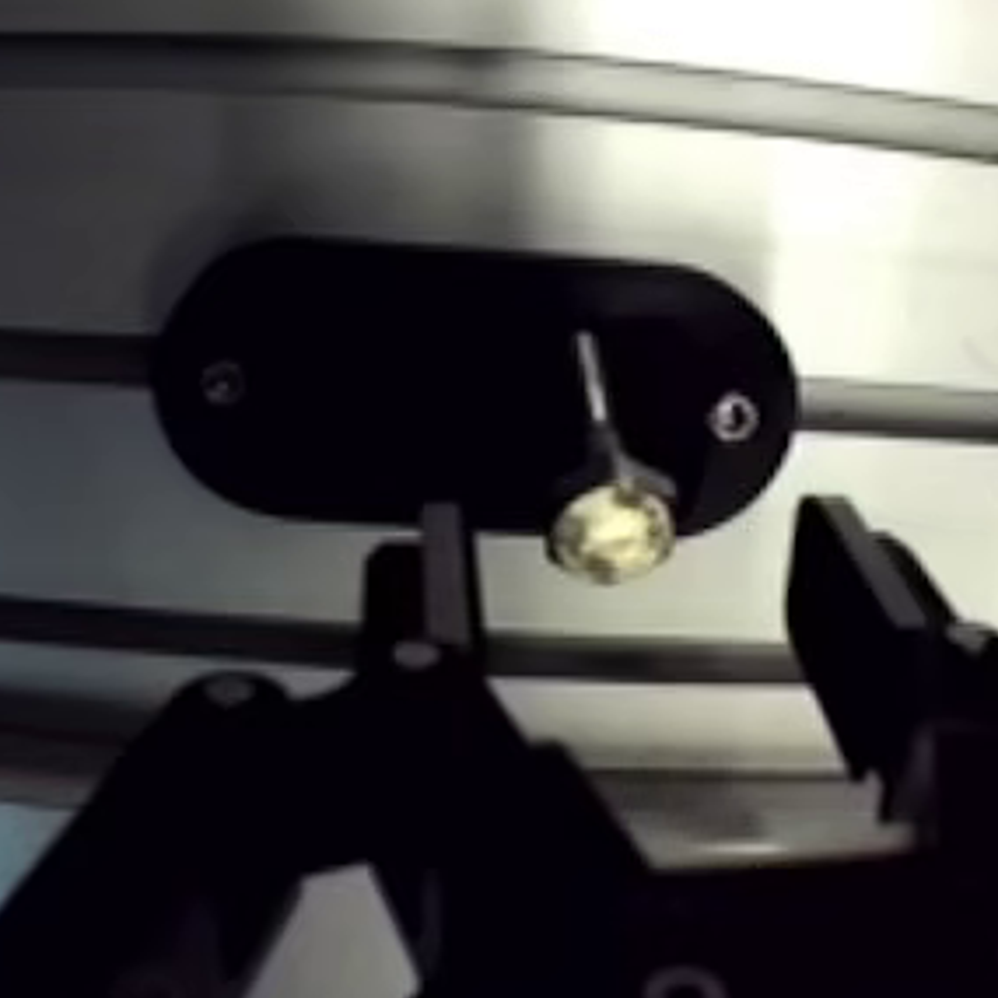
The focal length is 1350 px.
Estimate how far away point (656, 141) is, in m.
0.210
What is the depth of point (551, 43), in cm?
20.5
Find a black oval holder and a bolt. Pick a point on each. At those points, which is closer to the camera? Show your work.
Black oval holder: pixel (323, 379), depth ≈ 21.1 cm
Bolt: pixel (607, 520), depth ≈ 17.5 cm
Depths: 17.5 < 21.1
Closer: bolt
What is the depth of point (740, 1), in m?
0.202
